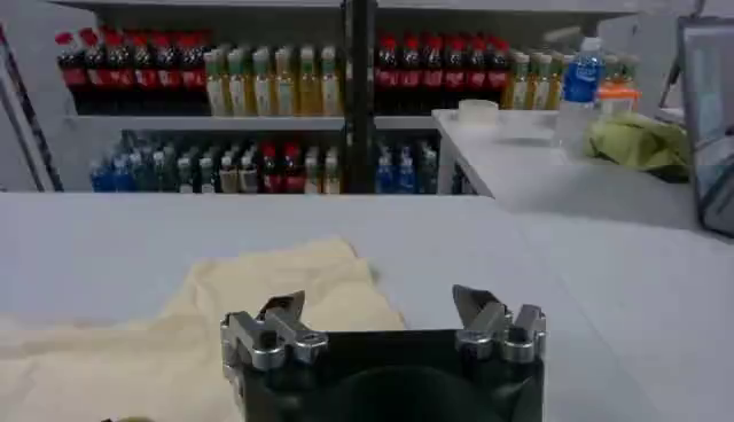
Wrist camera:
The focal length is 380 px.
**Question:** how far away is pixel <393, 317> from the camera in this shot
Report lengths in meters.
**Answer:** 0.325m

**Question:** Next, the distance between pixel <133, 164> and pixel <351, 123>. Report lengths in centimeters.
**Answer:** 74.4cm

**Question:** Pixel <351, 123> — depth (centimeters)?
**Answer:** 115.8cm

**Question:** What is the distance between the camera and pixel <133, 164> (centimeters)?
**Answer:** 125.2cm

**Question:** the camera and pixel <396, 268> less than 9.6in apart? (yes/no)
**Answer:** no

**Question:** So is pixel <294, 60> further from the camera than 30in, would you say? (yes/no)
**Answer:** yes

